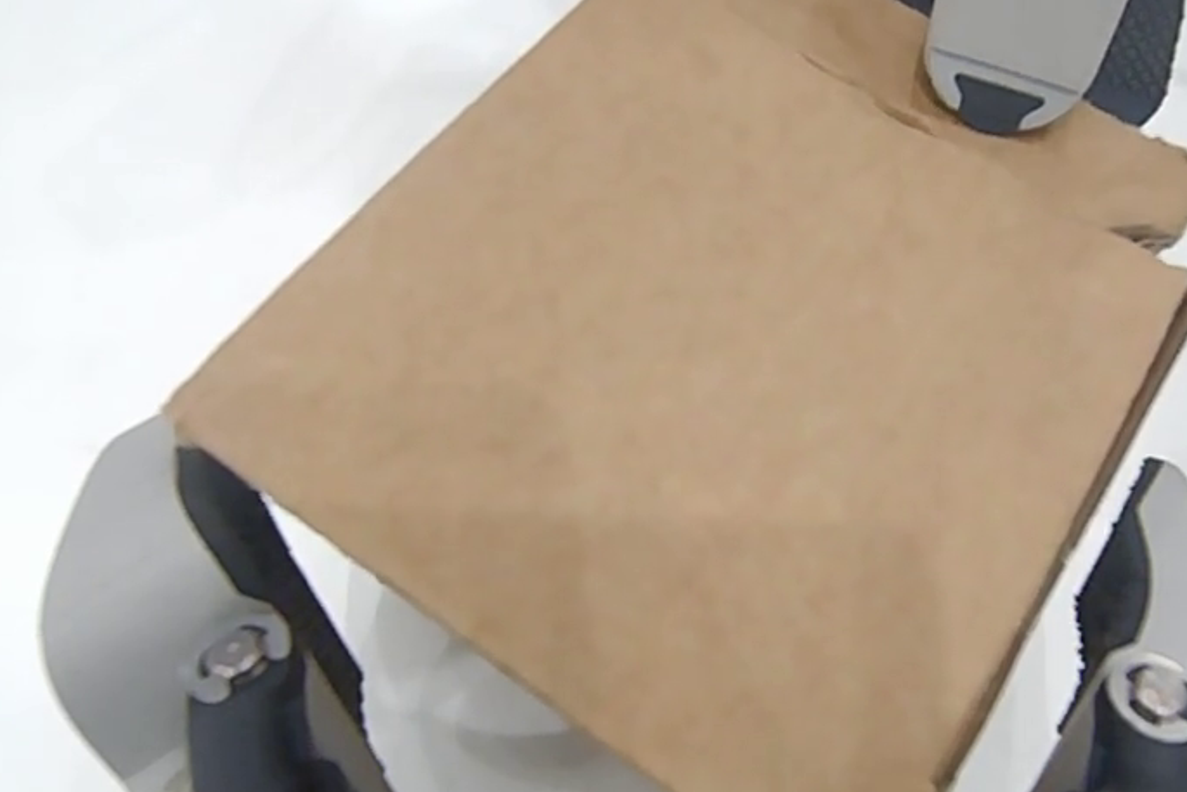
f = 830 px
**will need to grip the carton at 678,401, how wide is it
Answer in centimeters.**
8.6 centimeters

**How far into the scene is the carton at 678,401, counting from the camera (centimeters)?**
8.8 centimeters

